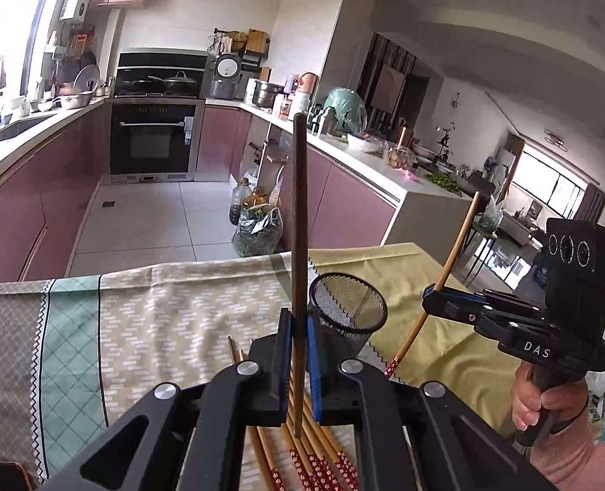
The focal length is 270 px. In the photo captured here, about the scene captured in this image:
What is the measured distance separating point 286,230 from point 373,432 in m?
1.541

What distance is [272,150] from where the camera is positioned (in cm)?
175.6

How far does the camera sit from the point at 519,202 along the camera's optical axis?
4585 mm

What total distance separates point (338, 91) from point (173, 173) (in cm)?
159.7

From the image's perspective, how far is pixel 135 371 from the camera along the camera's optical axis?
0.734 ft

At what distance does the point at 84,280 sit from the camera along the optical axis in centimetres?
28.1

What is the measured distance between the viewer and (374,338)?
36.5 cm

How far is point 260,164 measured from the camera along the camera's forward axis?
1.876 meters

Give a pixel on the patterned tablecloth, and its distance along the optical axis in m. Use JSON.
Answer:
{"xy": [163, 314], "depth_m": 0.299}

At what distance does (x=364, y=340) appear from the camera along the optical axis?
0.865 ft

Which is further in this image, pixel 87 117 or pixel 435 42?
pixel 435 42

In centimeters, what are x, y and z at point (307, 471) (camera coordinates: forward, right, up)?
(18.7, 0.6, -21.4)

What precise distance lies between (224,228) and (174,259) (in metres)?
0.488

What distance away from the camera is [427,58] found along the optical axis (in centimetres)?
313.2

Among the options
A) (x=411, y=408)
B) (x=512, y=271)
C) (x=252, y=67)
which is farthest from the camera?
(x=512, y=271)

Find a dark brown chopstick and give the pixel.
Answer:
[299,227]

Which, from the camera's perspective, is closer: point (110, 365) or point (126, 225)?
point (110, 365)

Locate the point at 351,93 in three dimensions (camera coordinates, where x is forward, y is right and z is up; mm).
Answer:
(1589, 337, 1026)

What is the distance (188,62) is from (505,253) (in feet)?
17.400
